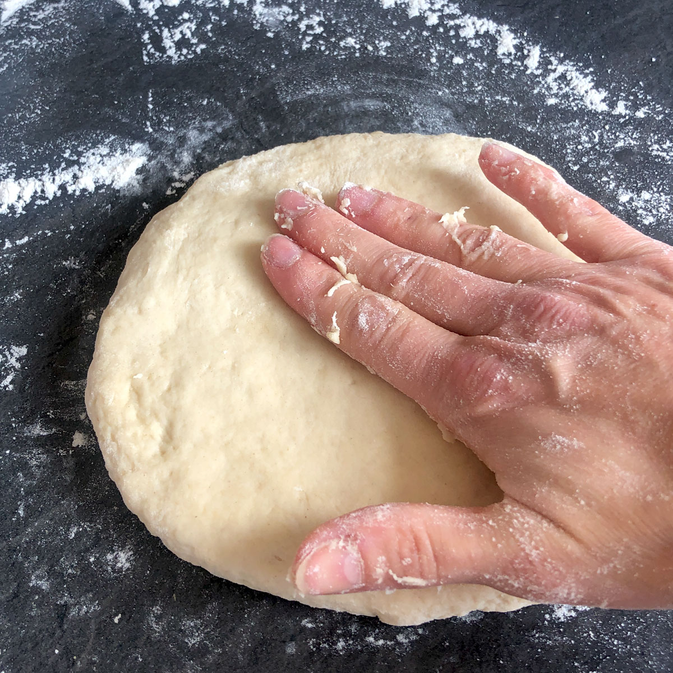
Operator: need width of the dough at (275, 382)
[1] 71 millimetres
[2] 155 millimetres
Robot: [2]
